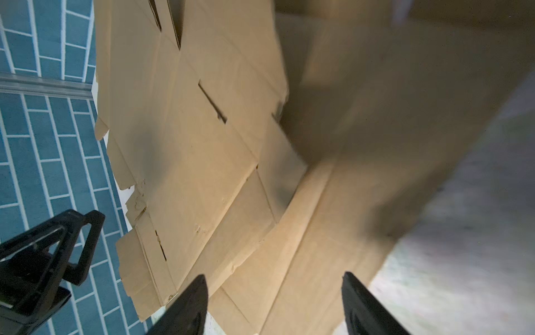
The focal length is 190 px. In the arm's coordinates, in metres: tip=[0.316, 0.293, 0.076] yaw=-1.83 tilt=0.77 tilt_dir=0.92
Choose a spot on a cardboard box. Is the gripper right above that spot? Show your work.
Cardboard box: at (194, 87)
Spot straight below the gripper: (322, 238)
Error right in the image: about -0.136 m
Error up in the image: about 0.111 m
Image right, in the arm's axes = (cos(yaw), sin(yaw)) = (cos(-1.83), sin(-1.83)) = (-0.256, -0.967)
Image up, in the arm's axes = (-sin(yaw), cos(yaw)) = (0.967, -0.256)
Move = error right * image right + error up * image up = -0.136 * (-0.256, -0.967) + 0.111 * (0.967, -0.256) = (0.142, 0.103) m
New position = tip + move = (0.316, 0.293) + (0.142, 0.103) = (0.458, 0.396) m
Length of the move = sqrt(0.142^2 + 0.103^2) = 0.175 m
Lined up (within 0.02 m)? 0.175 >= 0.02, so no
